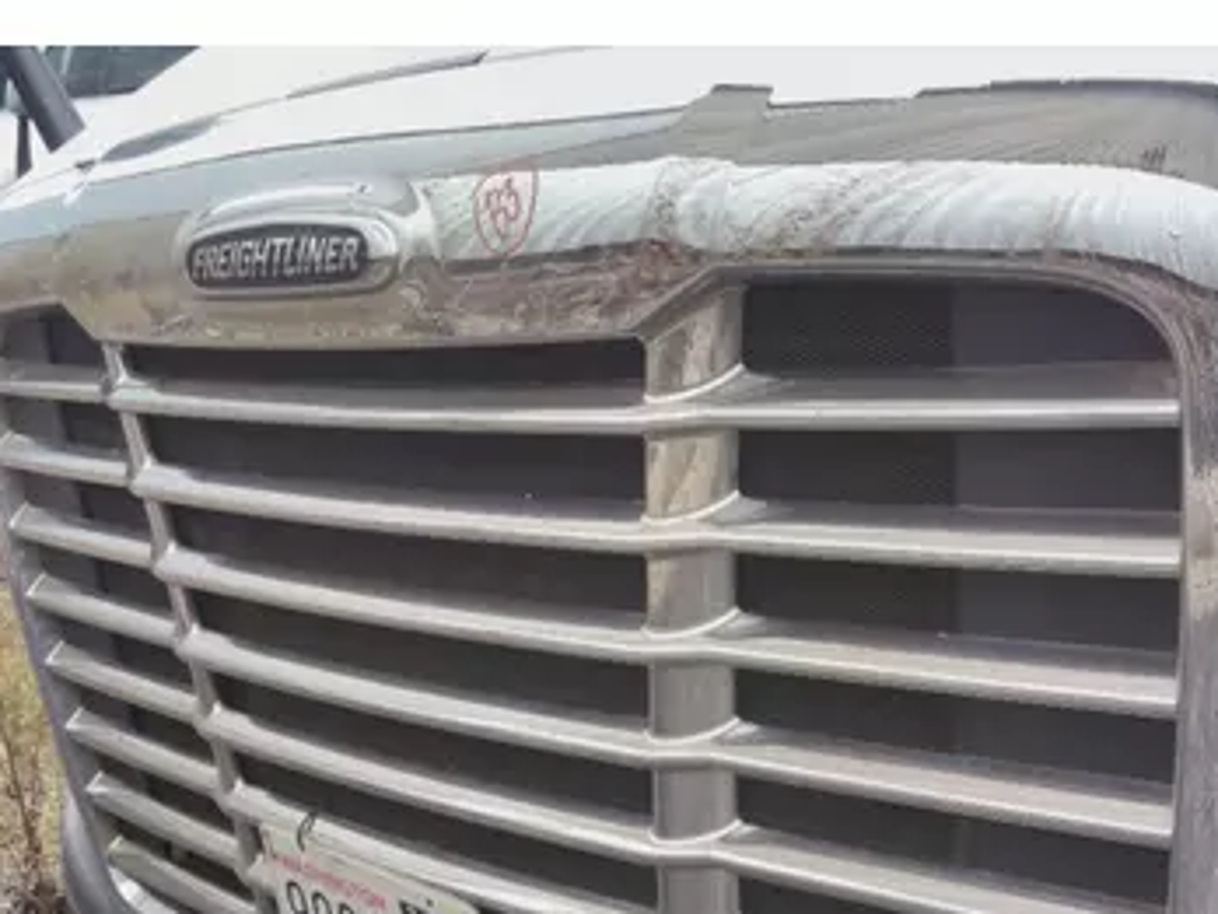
(1) What's the depth to the horizontal chrome slat at (708, 407)? Answer in m. Roughly is fine. Just the number.
Solution: 2.0
(2) How much further away from here is point (460, 765) than point (1149, 880)? Answer in m. Roughly is fine. Just the number.
Solution: 0.4
(3) Estimate the distance between the camera and the truck grille frame at (687, 810). Answer in m. Roughly is fine. Just the number.
Solution: 2.1
(4) How far does the camera sit from point (92, 884)? Answer in m. Roughly is fine. Just the number.
Solution: 3.0
(5) What's the range from the camera to point (999, 639)? Answer in m. Roughly is fine. Just the number.
Solution: 2.0
